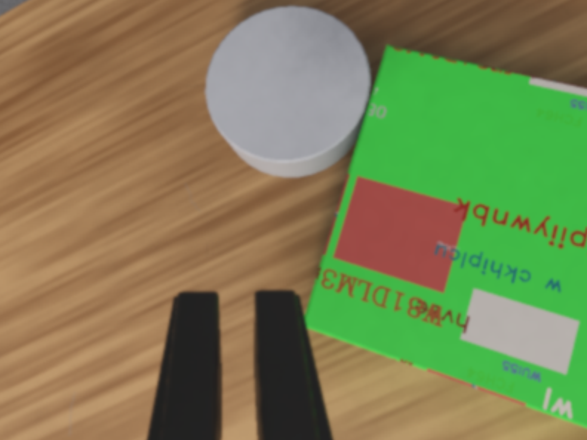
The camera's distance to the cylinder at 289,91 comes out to 170 mm.
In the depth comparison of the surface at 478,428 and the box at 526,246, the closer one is the box at 526,246.
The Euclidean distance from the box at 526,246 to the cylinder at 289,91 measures 83 mm.
